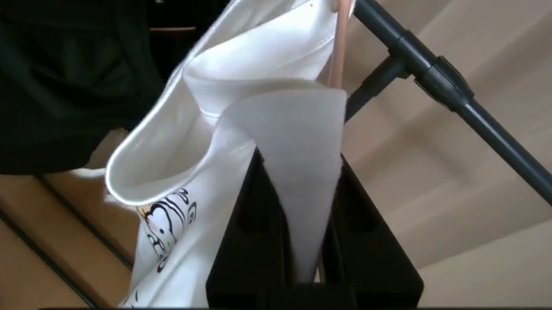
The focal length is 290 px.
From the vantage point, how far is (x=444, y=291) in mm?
665

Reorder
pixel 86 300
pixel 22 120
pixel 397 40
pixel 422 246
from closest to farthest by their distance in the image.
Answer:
pixel 397 40, pixel 22 120, pixel 422 246, pixel 86 300

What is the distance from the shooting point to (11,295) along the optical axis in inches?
34.57

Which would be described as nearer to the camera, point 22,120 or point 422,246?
point 22,120

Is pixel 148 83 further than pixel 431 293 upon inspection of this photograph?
No

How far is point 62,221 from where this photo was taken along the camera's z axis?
3.554 ft

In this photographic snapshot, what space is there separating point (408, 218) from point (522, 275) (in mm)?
225

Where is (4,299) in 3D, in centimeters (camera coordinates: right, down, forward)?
(-84.3, 45.0, 86.3)

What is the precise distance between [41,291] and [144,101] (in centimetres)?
86.5

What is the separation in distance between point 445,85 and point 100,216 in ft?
4.288

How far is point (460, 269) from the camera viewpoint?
2.026 feet

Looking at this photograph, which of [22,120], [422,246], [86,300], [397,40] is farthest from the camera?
[86,300]

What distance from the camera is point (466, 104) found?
0.330 m

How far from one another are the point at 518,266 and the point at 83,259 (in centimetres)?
130.3

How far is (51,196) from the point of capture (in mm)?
1109

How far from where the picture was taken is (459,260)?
0.609 meters

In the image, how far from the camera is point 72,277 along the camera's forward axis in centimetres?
100.0

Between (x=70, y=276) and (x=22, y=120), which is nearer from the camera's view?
(x=22, y=120)

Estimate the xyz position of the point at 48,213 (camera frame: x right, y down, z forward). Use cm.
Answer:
(-87.1, 22.3, 107.1)

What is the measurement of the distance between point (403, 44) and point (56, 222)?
4.245 feet

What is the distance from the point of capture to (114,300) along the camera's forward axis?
1009 millimetres

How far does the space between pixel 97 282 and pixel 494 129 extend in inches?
49.43

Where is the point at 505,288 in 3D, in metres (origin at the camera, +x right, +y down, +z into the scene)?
(0.471, 0.273, 0.581)
